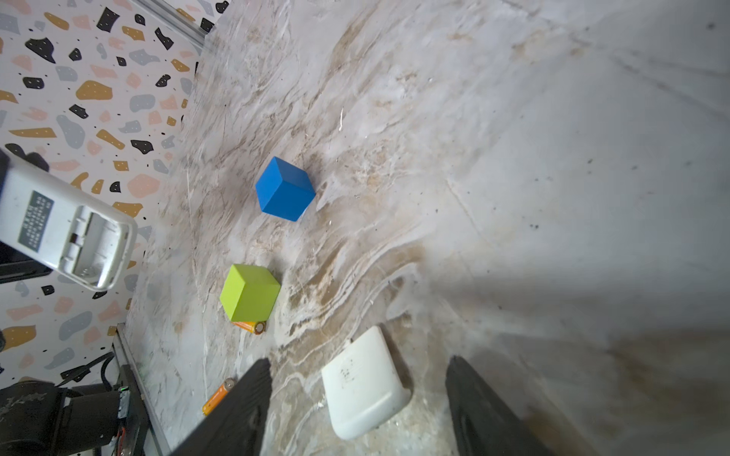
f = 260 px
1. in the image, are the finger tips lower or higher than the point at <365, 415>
higher
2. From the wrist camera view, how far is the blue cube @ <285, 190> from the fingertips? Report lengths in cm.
12.6 cm
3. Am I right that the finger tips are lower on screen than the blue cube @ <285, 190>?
yes
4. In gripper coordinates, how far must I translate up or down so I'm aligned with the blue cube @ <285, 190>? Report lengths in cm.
up 2.6 cm
